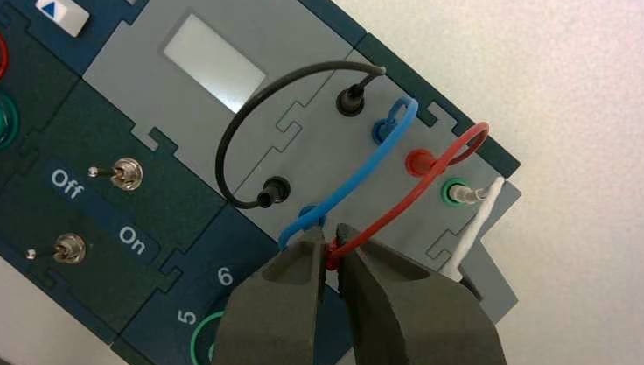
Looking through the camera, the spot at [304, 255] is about 107mm away.
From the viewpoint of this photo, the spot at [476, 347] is 72mm away.
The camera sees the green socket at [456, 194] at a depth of 177mm.
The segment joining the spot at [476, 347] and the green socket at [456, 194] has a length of 113mm.
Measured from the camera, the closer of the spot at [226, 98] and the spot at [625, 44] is the spot at [226, 98].
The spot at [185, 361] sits 201mm from the camera.
